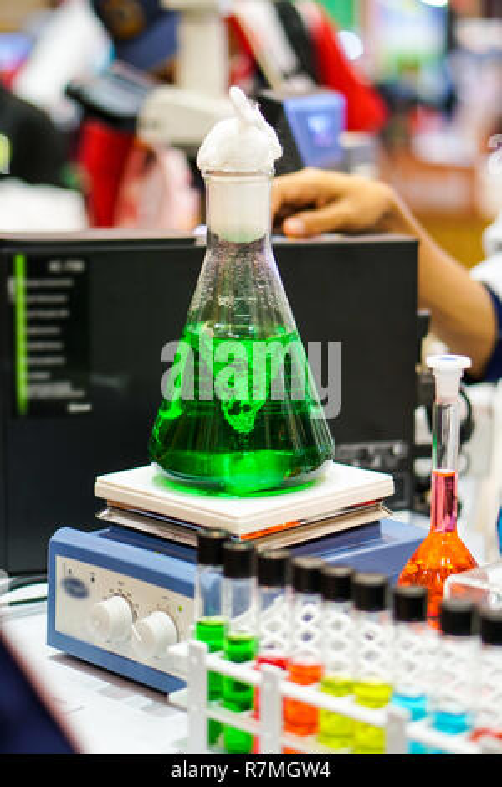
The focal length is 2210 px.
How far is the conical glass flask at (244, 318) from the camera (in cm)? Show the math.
Edge pixels: (207, 178), (282, 489)
Physical size ~ 18.8 cm
Apparent size = sqrt((282 - 207)**2 + (489 - 178)**2) = 320 px
Depth = focal length * physical size / apparent size = 2210 * 18.8 / 320 = 129.8 cm
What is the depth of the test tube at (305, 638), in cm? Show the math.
Edge pixels: (310, 559), (300, 738)
Physical size ~ 9.3 cm
Apparent size = sqrt((310 - 300)**2 + (738 - 559)**2) = 179 px
Depth = focal length * physical size / apparent size = 2210 * 9.3 / 179 = 114.8 cm
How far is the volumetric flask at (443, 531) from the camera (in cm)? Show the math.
Edge pixels: (467, 356), (432, 624)
Physical size ~ 15.6 cm
Apparent size = sqrt((467 - 432)**2 + (624 - 356)**2) = 270 px
Depth = focal length * physical size / apparent size = 2210 * 15.6 / 270 = 127.7 cm
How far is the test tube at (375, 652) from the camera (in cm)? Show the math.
Edge pixels: (372, 574), (372, 753)
Physical size ~ 9.1 cm
Apparent size = 753 - 574 = 179 px
Depth = focal length * physical size / apparent size = 2210 * 9.1 / 179 = 112.4 cm
